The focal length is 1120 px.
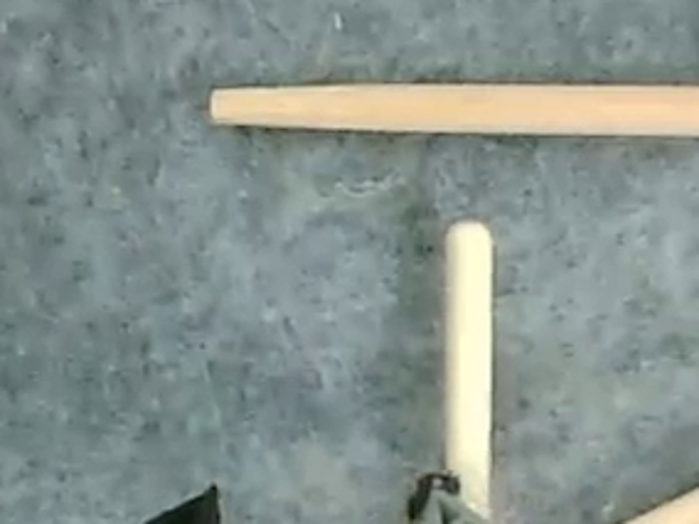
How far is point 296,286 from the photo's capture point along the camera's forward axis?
0.150 metres

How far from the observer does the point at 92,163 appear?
147 millimetres

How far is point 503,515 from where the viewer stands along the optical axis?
0.510 feet

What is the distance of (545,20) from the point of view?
14.1 centimetres

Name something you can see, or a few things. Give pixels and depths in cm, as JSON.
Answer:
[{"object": "single chopstick", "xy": [468, 353], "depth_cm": 14.6}]

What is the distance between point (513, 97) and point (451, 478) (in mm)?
50

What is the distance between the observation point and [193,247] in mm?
149

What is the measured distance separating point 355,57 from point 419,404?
0.155ft

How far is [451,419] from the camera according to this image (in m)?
0.150

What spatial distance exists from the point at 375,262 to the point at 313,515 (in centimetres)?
3.8

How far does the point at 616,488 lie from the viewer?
15.4 centimetres

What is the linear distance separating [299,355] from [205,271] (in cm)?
1.7

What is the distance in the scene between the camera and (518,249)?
0.484ft

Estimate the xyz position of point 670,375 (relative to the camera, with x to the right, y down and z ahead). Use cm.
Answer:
(4.2, 1.5, 15.1)

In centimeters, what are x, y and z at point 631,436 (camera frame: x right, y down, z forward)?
(3.8, 2.4, 15.3)
